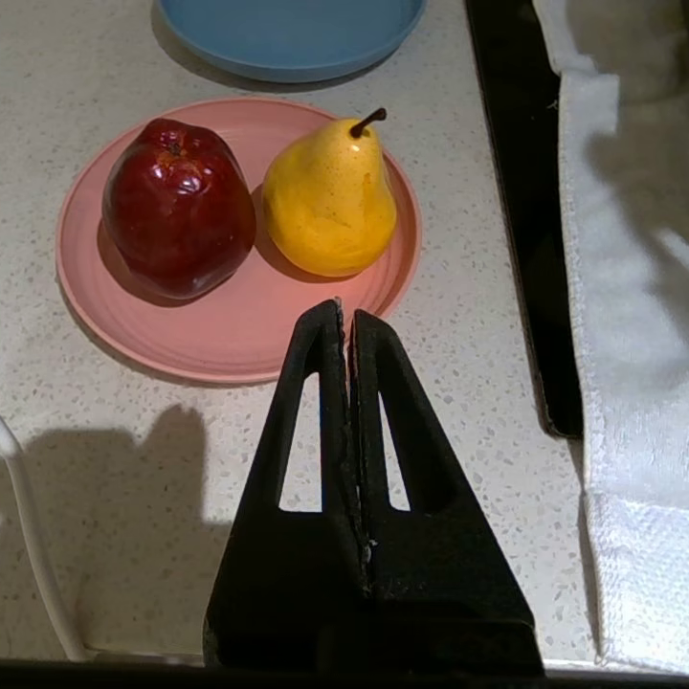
[request] I'm about to grab the yellow pear. How wide is it?
[reply] About 6.2 centimeters.
